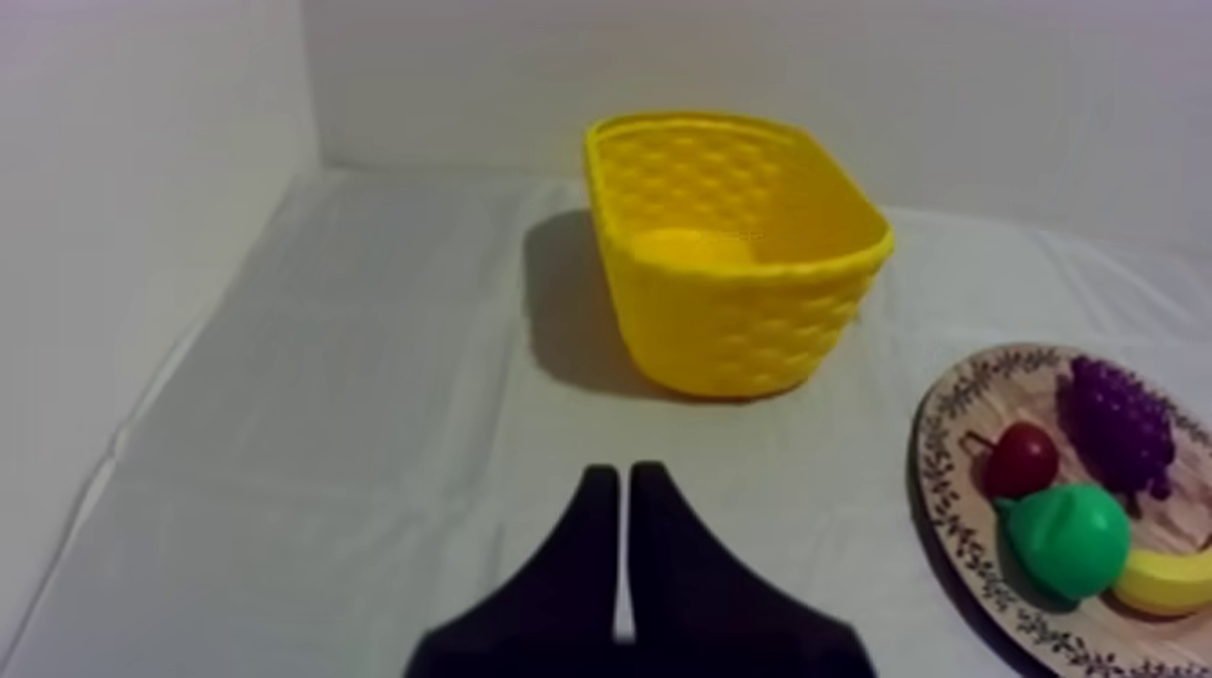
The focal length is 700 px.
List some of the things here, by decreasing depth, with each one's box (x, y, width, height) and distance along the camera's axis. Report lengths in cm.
- yellow plastic basket: [586, 114, 307, 283]; 59.0 cm
- patterned plate: [911, 344, 301, 334]; 46.6 cm
- purple toy grapes: [1071, 357, 105, 142]; 38.6 cm
- red toy cherry: [983, 422, 76, 77]; 37.1 cm
- green toy fruit: [997, 485, 134, 117]; 30.4 cm
- yellow toy banana: [1113, 548, 99, 69]; 30.4 cm

